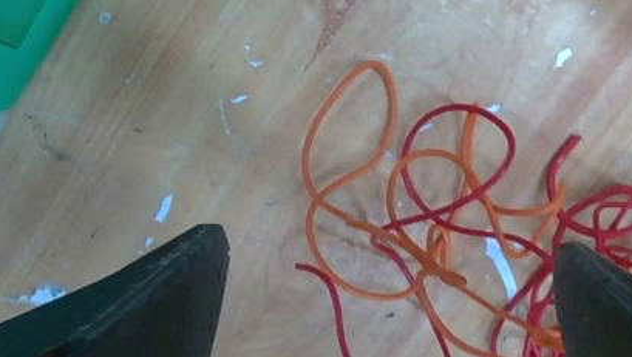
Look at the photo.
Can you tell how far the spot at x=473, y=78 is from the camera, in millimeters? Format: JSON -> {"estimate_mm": 194}
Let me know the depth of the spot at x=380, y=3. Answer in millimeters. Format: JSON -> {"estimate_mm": 186}
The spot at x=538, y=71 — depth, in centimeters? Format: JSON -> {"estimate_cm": 19.5}
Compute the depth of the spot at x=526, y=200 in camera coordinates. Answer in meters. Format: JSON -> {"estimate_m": 0.206}
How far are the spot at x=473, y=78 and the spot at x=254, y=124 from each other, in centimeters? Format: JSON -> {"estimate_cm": 6.5}
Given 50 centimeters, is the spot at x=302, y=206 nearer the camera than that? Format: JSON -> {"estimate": true}
